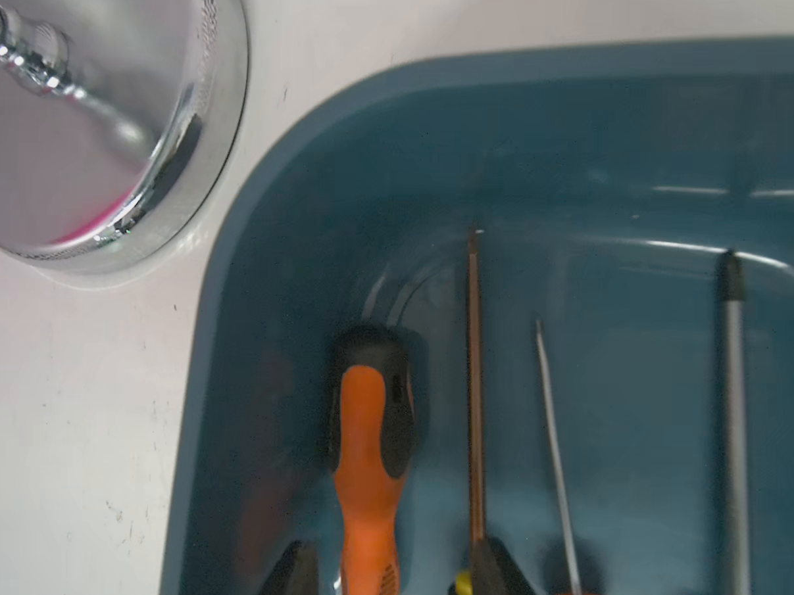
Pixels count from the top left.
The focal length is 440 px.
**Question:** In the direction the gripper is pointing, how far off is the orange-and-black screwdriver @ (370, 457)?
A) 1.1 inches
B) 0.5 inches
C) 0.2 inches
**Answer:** A

